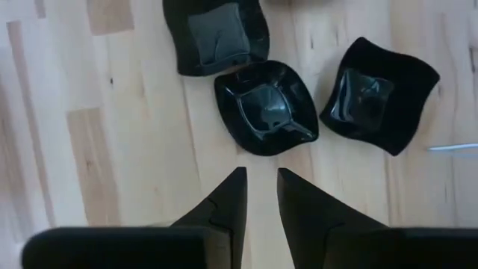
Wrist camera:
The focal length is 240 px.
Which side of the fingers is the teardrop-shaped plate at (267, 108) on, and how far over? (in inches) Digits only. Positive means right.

0.7

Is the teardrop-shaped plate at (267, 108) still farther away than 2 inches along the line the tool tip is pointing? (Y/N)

Y

